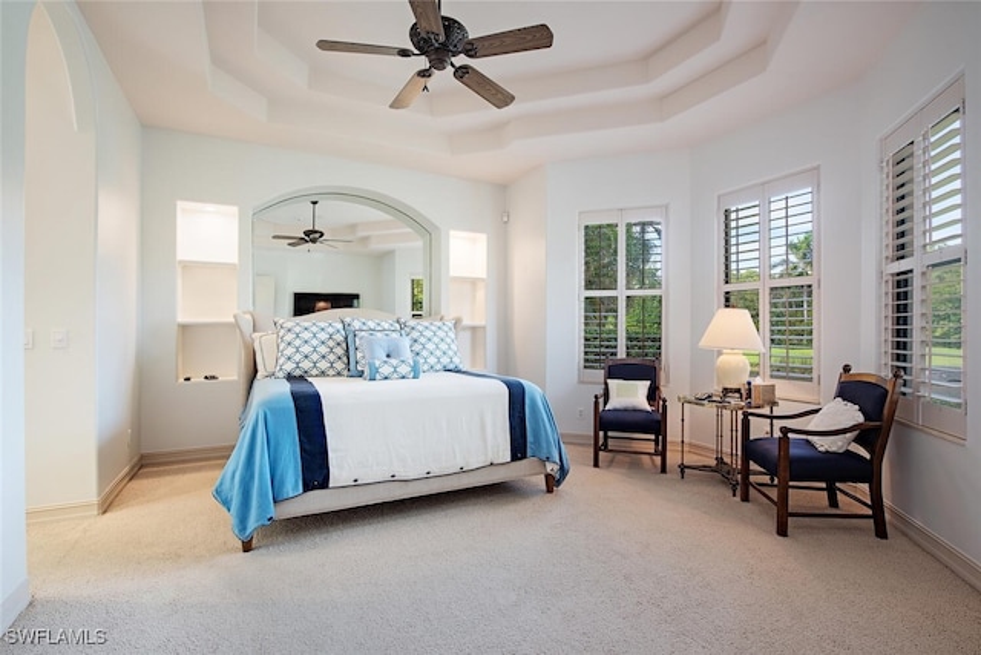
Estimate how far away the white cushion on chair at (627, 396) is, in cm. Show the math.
Endpoints: (605, 406), (651, 407)
Actual size ≈ 39.6 cm
Size in pixels = √((651 - 605)² + (407 - 406)²) = 46 px
Focal length ≈ 510 px
Distance from the camera = focal length × actual size / size in pixels = 510 × 39.6 / 46 = 439.0 cm
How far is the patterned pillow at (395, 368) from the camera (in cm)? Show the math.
Endpoints: (364, 370), (420, 367)
Actual size ≈ 40.3 cm
Size in pixels = √((420 - 364)² + (370 - 367)²) = 56 px
Distance from the camera = focal length × actual size / size in pixels = 510 × 40.3 / 56 = 367.0 cm
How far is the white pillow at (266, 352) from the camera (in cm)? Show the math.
Endpoints: (264, 332), (269, 376)
Actual size ≈ 34.6 cm
Size in pixels = √((269 - 264)² + (376 - 332)²) = 44 px
Distance from the camera = focal length × actual size / size in pixels = 510 × 34.6 / 44 = 401.0 cm
